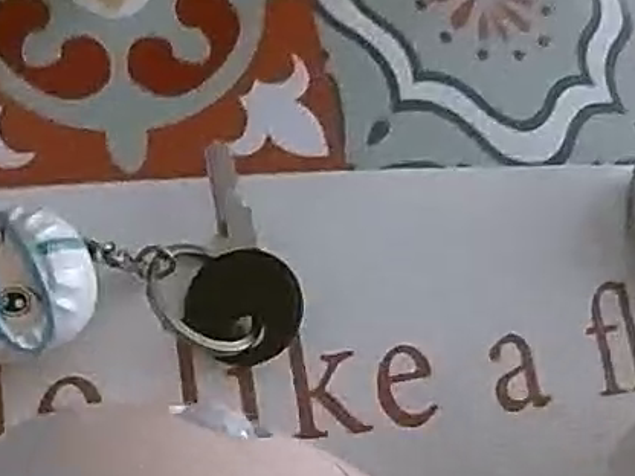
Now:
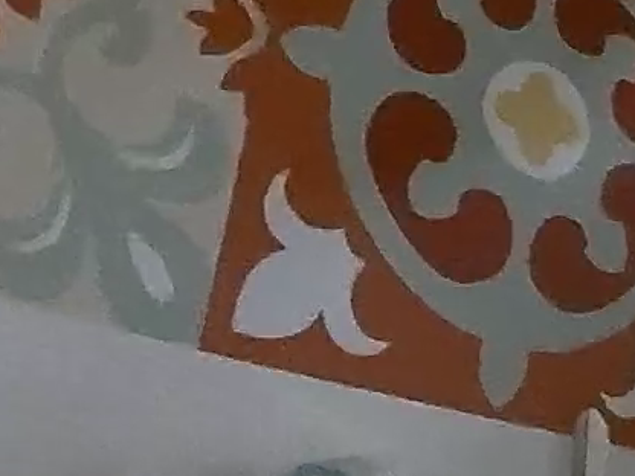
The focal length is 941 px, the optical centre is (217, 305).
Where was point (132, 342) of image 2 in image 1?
out of view
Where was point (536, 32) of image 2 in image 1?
out of view
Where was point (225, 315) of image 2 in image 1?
out of view
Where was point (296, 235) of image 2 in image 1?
out of view
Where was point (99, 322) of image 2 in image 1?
out of view
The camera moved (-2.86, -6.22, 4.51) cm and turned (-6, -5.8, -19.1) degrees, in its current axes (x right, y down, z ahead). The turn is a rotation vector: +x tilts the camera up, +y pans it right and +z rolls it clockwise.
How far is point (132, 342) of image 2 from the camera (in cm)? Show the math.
In image 1: out of view, so can't triangulate
Depth ≈ 13.1 cm
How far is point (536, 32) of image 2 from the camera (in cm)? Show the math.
In image 1: out of view, so can't triangulate
Depth ≈ 14.9 cm
